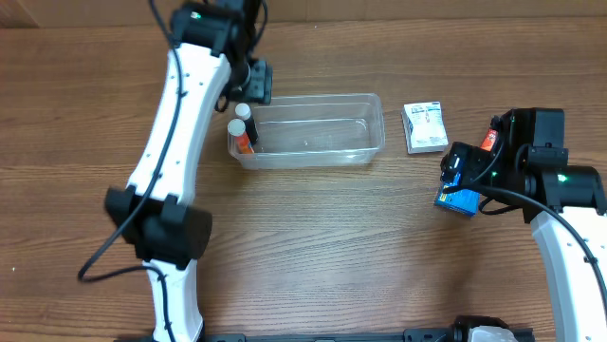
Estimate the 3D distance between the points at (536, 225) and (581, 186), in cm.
6.4
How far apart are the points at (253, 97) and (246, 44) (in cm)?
13.5
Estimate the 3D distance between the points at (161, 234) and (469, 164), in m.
0.45
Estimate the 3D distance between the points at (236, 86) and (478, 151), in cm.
37.8
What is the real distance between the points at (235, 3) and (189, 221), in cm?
29.0
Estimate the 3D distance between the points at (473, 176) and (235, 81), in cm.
38.5
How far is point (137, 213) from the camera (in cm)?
52.4
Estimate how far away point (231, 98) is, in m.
0.68
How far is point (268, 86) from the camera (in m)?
0.70
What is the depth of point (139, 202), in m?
0.53
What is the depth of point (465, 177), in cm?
66.0
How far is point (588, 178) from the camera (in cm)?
48.5
